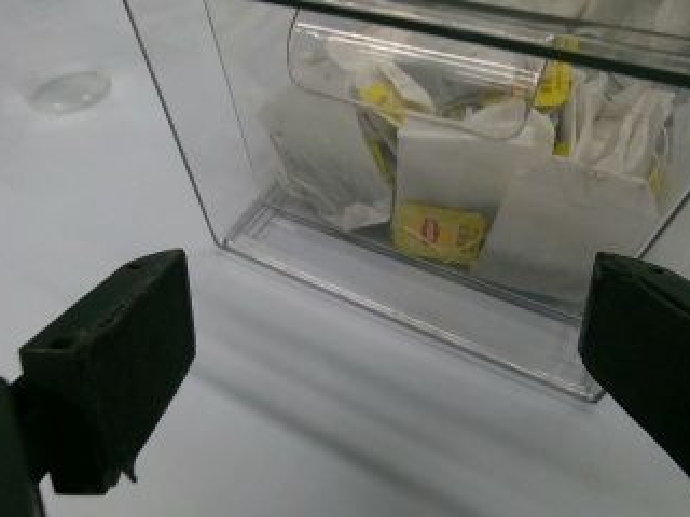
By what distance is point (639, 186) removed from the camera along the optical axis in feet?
0.40

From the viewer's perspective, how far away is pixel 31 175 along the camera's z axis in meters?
0.24

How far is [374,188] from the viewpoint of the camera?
0.557 ft

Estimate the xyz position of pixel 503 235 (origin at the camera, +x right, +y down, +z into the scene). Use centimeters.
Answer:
(5.2, -0.7, 15.2)

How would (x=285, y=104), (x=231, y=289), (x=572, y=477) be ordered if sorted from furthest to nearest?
(x=231, y=289), (x=285, y=104), (x=572, y=477)

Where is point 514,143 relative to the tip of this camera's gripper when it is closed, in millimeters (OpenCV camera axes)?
(39, -39, 21)

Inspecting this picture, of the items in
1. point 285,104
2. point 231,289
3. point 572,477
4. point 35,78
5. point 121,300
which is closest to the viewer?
point 121,300

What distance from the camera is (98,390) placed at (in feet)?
0.20

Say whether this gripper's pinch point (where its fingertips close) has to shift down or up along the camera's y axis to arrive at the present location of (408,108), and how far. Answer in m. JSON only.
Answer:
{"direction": "up", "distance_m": 0.053}

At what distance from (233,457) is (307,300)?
2.46 inches

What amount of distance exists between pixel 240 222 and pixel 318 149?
0.05 meters

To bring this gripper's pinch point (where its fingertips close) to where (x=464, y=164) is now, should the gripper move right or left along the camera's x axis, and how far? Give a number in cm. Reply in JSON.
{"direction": "right", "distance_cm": 2.8}

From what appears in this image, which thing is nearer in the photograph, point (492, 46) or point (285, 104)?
point (492, 46)

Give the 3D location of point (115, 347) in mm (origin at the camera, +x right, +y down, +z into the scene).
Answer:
(-32, 13, 66)

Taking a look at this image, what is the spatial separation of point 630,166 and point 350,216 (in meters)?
0.10

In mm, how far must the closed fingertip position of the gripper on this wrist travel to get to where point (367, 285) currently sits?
74

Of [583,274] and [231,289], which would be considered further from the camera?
[231,289]

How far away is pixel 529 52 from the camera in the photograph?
0.276 ft

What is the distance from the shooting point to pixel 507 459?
14.4 cm

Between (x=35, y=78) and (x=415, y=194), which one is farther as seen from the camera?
(x=35, y=78)

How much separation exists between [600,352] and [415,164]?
84mm

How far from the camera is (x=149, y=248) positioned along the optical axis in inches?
8.04

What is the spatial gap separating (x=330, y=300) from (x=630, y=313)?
11.8 centimetres

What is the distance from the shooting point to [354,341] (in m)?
0.17

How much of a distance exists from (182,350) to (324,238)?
0.398ft

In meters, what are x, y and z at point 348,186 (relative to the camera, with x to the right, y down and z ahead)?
(0.001, -0.027, 0.175)

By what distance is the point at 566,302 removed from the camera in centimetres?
16.5
